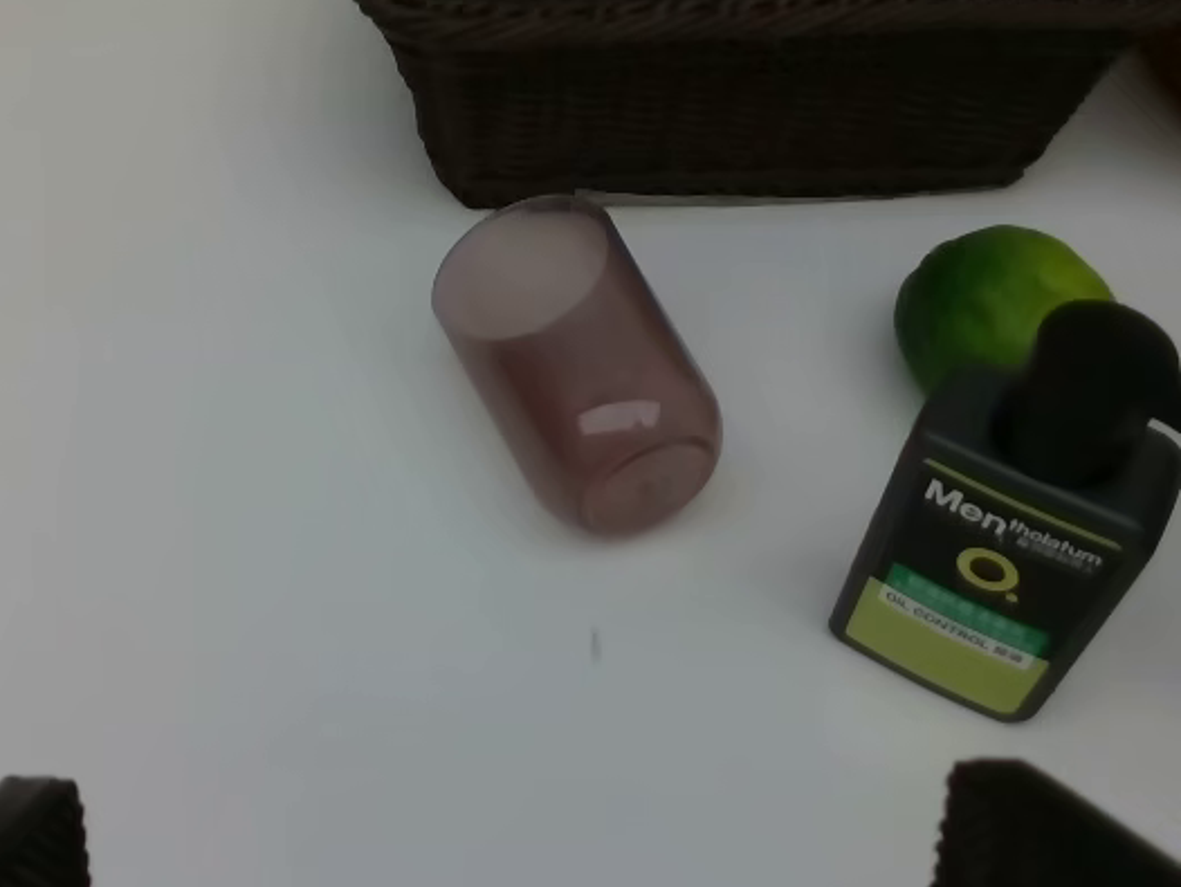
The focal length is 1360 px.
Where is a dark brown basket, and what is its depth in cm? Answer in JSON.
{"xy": [730, 90], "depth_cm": 48.0}
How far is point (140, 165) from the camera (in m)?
0.54
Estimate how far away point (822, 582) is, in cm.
43.5
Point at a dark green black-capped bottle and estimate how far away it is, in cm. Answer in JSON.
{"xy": [1013, 551], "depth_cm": 34.3}
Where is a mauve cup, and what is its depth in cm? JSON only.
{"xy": [578, 371], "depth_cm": 40.8}
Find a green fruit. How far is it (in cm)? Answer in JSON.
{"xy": [995, 299], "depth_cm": 44.0}
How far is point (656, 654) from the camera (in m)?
0.42
